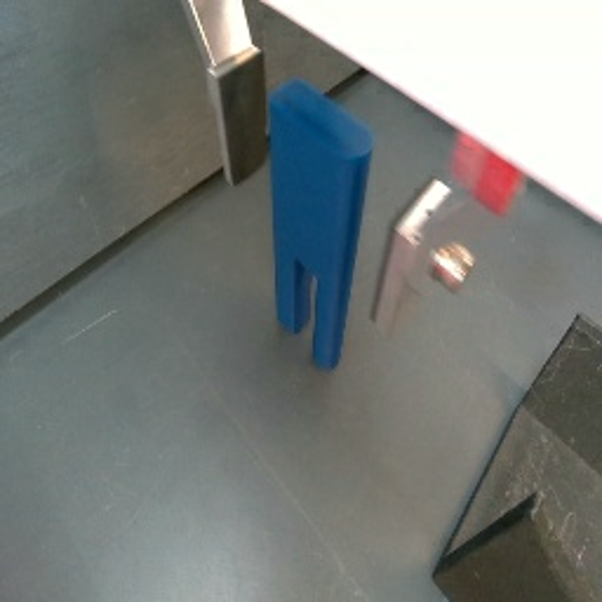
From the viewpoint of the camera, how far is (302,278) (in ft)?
0.574

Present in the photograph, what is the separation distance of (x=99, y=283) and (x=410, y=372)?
0.181 m

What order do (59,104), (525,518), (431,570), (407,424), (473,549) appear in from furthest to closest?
(59,104) > (407,424) > (431,570) > (473,549) > (525,518)

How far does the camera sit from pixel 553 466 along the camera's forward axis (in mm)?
162

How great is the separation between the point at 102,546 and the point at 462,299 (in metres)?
0.204

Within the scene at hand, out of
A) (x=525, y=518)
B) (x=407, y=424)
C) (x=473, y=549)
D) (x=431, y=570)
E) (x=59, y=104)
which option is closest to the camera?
(x=525, y=518)

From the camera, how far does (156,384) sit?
186mm

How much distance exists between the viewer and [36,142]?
0.197m

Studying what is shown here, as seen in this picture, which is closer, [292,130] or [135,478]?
[292,130]

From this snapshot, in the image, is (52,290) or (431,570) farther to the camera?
(52,290)

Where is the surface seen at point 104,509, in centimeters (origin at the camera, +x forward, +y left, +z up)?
(15.8, 8.2, -6.8)

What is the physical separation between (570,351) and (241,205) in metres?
0.192

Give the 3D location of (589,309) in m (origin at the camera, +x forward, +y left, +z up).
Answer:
(0.211, -0.172, -0.004)

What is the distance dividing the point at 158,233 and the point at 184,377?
83 mm

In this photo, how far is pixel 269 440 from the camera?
0.568 feet

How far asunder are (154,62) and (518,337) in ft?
0.814

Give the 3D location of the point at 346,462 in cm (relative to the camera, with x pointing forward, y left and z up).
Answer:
(16.9, -2.4, -5.6)

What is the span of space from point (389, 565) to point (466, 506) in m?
0.041

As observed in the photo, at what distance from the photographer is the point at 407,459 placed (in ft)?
0.557

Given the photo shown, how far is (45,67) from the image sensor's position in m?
0.198

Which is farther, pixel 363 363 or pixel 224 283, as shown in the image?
pixel 224 283

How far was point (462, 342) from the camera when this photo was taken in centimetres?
20.0

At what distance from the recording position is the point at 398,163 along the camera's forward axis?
27.0 centimetres
